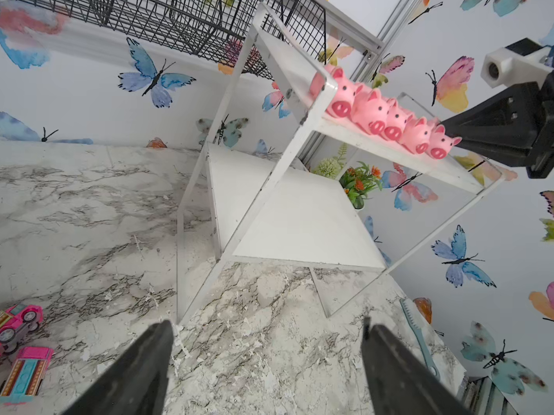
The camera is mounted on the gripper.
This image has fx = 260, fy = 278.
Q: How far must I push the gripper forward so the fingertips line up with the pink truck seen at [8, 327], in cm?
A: 11.4 centimetres
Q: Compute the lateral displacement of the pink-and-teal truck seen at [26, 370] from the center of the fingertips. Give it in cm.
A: Left 22.6 centimetres
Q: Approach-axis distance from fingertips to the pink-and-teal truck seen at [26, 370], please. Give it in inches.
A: 3.3 inches
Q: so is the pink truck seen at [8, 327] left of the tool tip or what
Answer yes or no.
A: Yes
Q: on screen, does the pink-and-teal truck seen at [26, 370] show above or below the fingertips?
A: Below
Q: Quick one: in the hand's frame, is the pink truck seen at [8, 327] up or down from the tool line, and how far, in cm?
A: Down 15.3 centimetres
